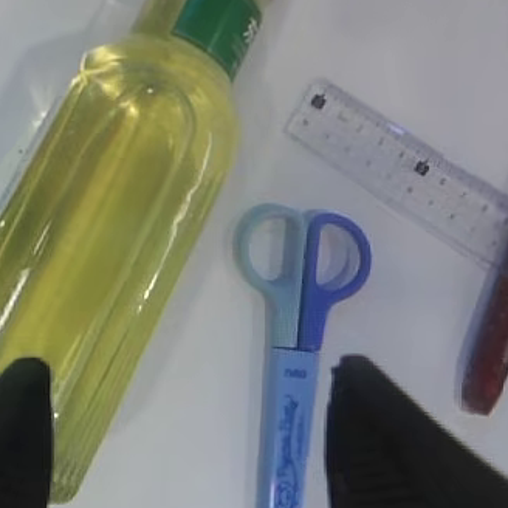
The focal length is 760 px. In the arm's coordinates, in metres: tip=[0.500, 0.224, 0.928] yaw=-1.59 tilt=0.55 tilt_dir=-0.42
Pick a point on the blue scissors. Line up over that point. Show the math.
Blue scissors: at (298, 302)
Going straight down, the gripper lands at: (100, 364)
Gap right in the image ≈ 0.082 m
Gap up in the image ≈ 0.020 m
Image right, in the arm's axes = (cos(yaw), sin(yaw)) = (cos(-1.59), sin(-1.59)) = (-0.019, -1.000)
Image up, in the arm's axes = (-sin(yaw), cos(yaw)) = (1.000, -0.019)
Move = gap right * image right + gap up * image up = 0.082 * (-0.019, -1.000) + 0.020 * (1.000, -0.019) = (0.018, -0.082) m
Goal = tip + move = (0.500, 0.224) + (0.018, -0.082) = (0.518, 0.142) m
Distance to move = sqrt(0.018^2 + (-0.082)^2) = 0.084 m
Already lined up (within 0.02 m)? 0.084 >= 0.02, so no
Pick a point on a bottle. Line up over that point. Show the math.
Bottle: at (75, 268)
Going straight down, the gripper lands at: (100, 364)
Gap right in the image ≈ -0.009 m
Gap up in the image ≈ 0.028 m
Image right, in the arm's axes = (cos(yaw), sin(yaw)) = (cos(-1.59), sin(-1.59)) = (-0.019, -1.000)
Image up, in the arm's axes = (-sin(yaw), cos(yaw)) = (1.000, -0.019)
Move = gap right * image right + gap up * image up = -0.009 * (-0.019, -1.000) + 0.028 * (1.000, -0.019) = (0.028, 0.008) m
Goal = tip + move = (0.500, 0.224) + (0.028, 0.008) = (0.528, 0.232) m
Distance to move = sqrt(0.028^2 + 0.008^2) = 0.029 m
Already lined up (within 0.02 m)? 0.029 >= 0.02, so no
